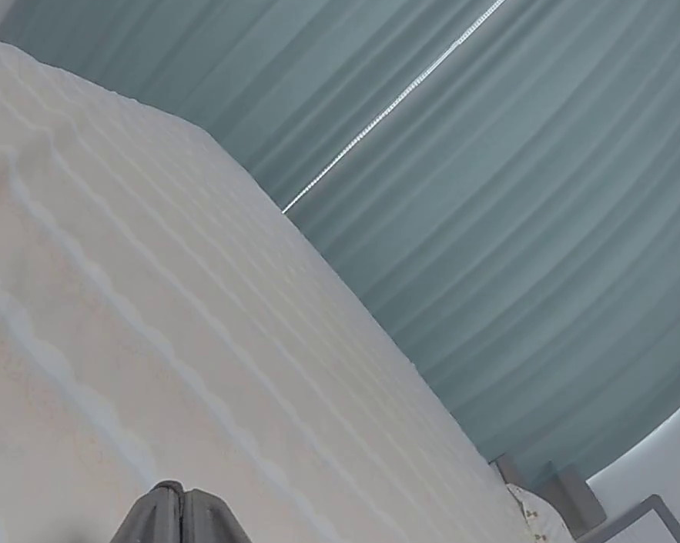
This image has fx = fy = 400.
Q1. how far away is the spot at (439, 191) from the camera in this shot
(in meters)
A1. ~1.406 m.

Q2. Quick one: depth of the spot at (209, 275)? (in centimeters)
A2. ~35.6 cm.

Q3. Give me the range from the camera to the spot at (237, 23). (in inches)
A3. ~52.3 in.

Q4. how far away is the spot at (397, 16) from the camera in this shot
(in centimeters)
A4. ~131.3 cm.

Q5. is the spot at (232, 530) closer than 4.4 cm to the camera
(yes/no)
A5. No.

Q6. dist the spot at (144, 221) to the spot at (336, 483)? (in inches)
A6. ~10.7 in.

